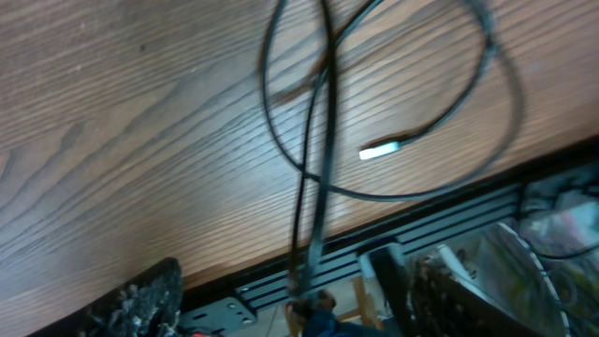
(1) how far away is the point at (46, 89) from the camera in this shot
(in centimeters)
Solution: 17.8 cm.
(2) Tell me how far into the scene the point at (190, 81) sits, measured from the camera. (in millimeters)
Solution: 192 mm.
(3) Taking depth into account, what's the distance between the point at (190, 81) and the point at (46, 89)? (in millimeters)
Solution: 82 mm.
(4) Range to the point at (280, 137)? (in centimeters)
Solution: 23.1 cm.
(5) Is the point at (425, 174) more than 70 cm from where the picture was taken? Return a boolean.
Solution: False
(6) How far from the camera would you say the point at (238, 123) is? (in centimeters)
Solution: 21.7 cm.
